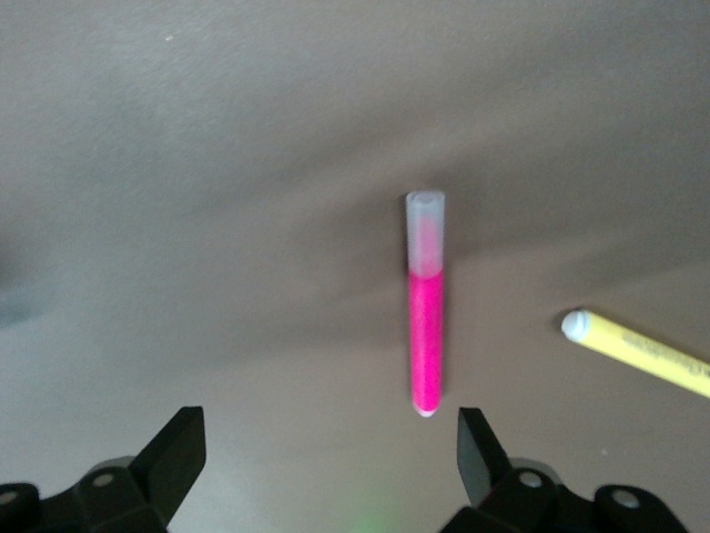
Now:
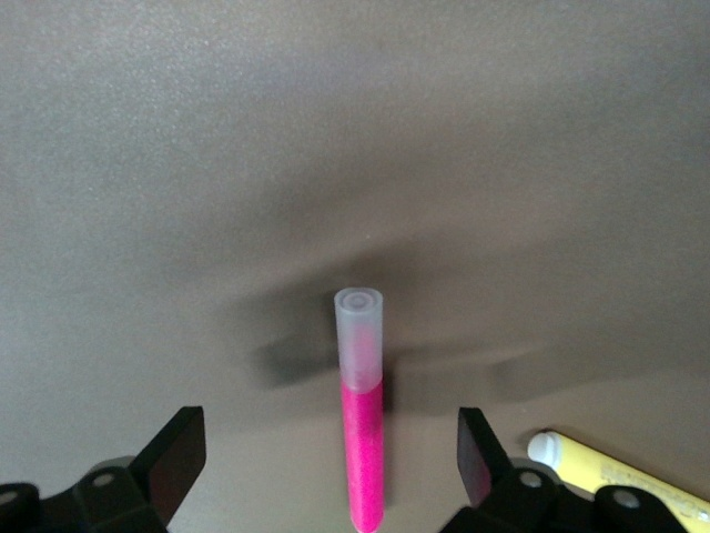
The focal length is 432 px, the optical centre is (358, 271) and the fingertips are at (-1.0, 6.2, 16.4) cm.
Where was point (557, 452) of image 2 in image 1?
[586, 324]
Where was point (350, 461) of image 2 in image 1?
[414, 346]
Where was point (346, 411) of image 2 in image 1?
[413, 298]
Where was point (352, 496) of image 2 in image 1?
[415, 380]
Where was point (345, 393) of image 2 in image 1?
[412, 281]
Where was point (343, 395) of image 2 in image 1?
[410, 284]
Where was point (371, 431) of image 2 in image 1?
[433, 315]
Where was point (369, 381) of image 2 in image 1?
[433, 268]
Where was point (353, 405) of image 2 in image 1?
[418, 291]
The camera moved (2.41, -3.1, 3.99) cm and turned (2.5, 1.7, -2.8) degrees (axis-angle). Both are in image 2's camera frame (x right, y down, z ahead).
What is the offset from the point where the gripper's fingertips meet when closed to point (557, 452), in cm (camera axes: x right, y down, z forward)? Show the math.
Same point in image 1: (586, 324)
Lens distortion: small
With the camera's turn undone = (586, 324) rotated by (-2.5, -1.7, 2.8) degrees = (568, 353)
Parallax in y = 353 − 452 = -99 px
Pixels from centre = 353 − 271 = 82 px
Depth = (focal length × move down − pixels from centre × move ahead) / parallax = (432 × (-3.1) − 82 × 3.99) / (-99) = (-1339.2 − 327.18) / (-99) = -1666.38 / (-99) = 16.8 cm
Right of the camera ≈ 7.9 cm
Down from the camera ≈ 7.2 cm
Offset = (right, down, depth) − fingertips = (7.9, 7.2, 16.8) − (-1.0, 6.2, 16.4) = (8.9, 1.0, 0.4) cm
Between the fingers? no
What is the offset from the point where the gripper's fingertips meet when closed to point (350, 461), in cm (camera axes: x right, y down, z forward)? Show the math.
Same point in image 1: (414, 346)
Lens distortion: small
With the camera's turn undone = (414, 346) rotated by (-2.5, -1.7, 2.8) degrees = (397, 368)
Parallax in y = 368 − 461 = -93 px
Pixels from centre = 368 − 271 = 97 px
Depth = (focal length × move down − pixels from centre × move ahead) / parallax = (432 × (-3.1) − 97 × 3.99) / (-93) = (-1339.2 − 387.03) / (-93) = -1726.23 / (-93) = 18.6 cm
Right of the camera = (x − centre x) × depth / focal length = (350 − 358) × 18.6 / 432 = -0.3 cm
Down from the camera = (y − centre y) × depth / focal length = (461 − 271) × 18.6 / 432 = 8.2 cm
Offset = (right, down, depth) − fingertips = (-0.3, 8.2, 18.6) − (-1.0, 6.2, 16.4) = (0.7, 2.0, 2.2) cm
Between the fingers? no
